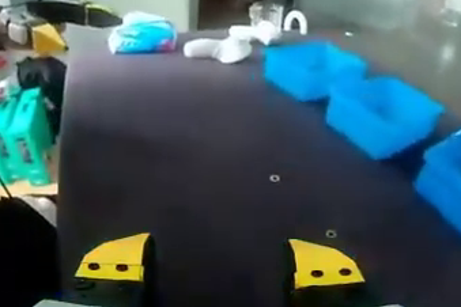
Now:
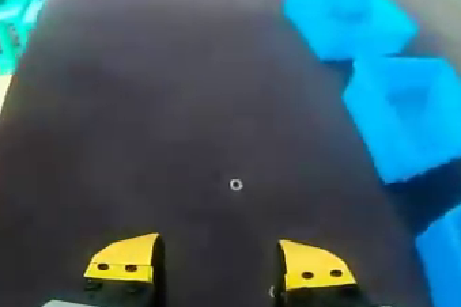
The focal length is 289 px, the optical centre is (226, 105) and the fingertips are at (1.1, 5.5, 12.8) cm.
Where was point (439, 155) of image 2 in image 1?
[412, 130]
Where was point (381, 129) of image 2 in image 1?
[363, 125]
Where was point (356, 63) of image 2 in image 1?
[331, 93]
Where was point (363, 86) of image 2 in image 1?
[340, 102]
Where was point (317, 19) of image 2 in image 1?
[293, 72]
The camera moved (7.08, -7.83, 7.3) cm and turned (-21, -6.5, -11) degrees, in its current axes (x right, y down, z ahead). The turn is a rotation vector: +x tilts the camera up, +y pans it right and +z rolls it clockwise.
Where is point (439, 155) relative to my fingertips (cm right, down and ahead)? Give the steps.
In image 1: (412, 130)
Lens distortion: large, but it mostly cancels out here
Corrected for the turn = (412, 130) rotated by (21, 6.5, 11) degrees = (467, 63)
Parallax in y = 63 - 155 = -92 px
Pixels from centre = 63 - 105 = -42 px
Depth = (focal length * move down - pixels from centre * move ahead) / parallax = (289 * (-7.83) - (-42) * 7.3) / (-92) = (-2262.87 - (-306.6)) / (-92) = -1956.27 / (-92) = 21.3 cm
Right of the camera ~ 20.0 cm
Down from the camera ~ 4.6 cm
Offset = (right, down, depth) - fingertips = (20.0, 4.6, 21.3) - (1.1, 5.5, 12.8) = (18.9, -0.9, 8.5) cm
Between the fingers? no
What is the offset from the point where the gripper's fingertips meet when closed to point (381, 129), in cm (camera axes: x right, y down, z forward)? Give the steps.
In image 1: (363, 125)
Lens distortion: large, but it mostly cancels out here
Corrected for the turn = (363, 125) rotated by (21, 6.5, 11) degrees = (414, 47)
Parallax in y = 47 - 129 = -82 px
Pixels from centre = 47 - 105 = -58 px
Depth = (focal length * move down - pixels from centre * move ahead) / parallax = (289 * (-7.83) - (-58) * 7.3) / (-82) = (-2262.87 - (-423.4)) / (-82) = -1839.47 / (-82) = 22.4 cm
Right of the camera ~ 13.4 cm
Down from the camera ~ 2.1 cm
Offset = (right, down, depth) - fingertips = (13.4, 2.1, 22.4) - (1.1, 5.5, 12.8) = (12.3, -3.4, 9.6) cm
Between the fingers? no
